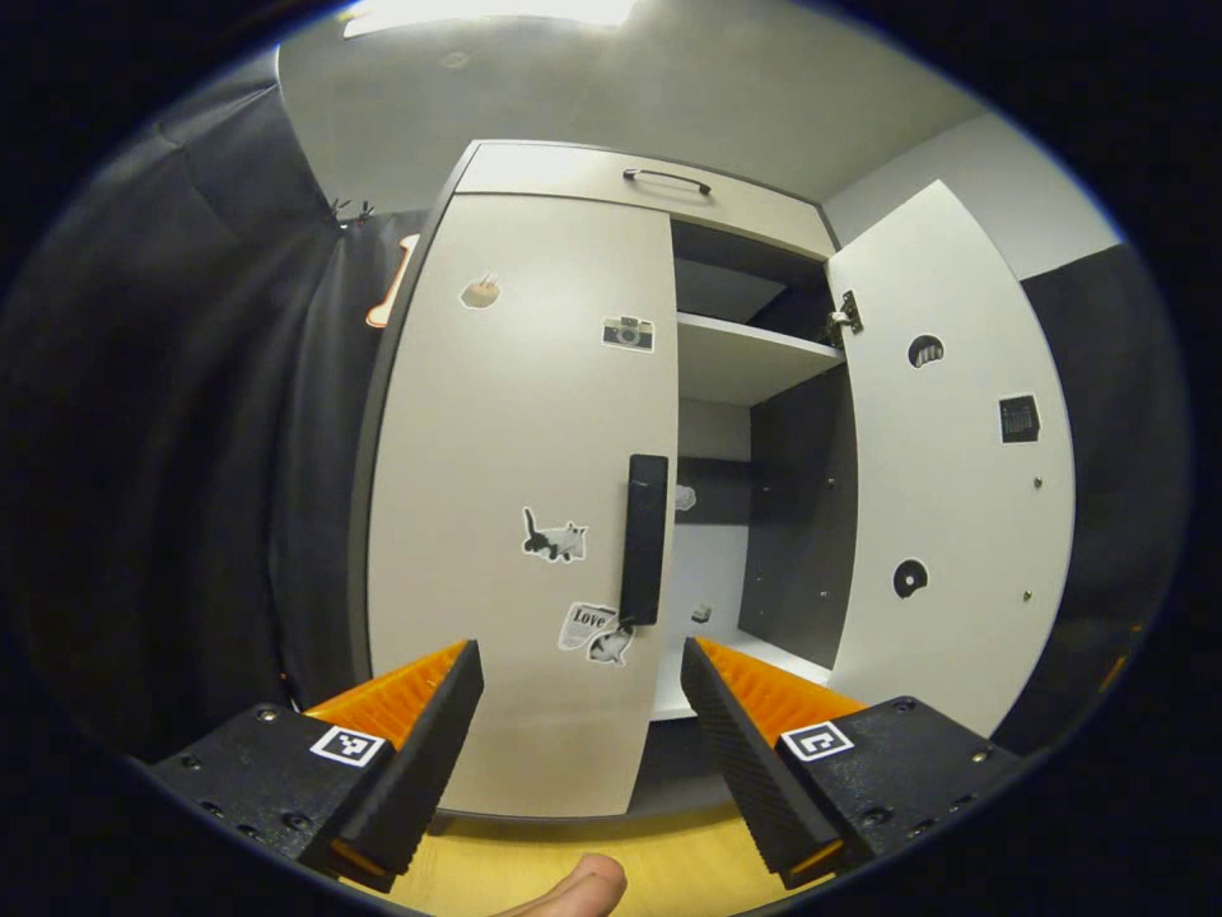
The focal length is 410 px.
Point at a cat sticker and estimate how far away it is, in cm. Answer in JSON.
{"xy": [547, 543], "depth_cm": 30.8}
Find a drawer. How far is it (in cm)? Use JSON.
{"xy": [554, 170], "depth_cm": 36.4}
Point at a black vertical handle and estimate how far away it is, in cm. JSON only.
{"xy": [649, 466], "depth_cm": 28.6}
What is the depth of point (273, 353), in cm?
61.6
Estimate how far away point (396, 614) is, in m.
0.285
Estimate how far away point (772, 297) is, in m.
0.541
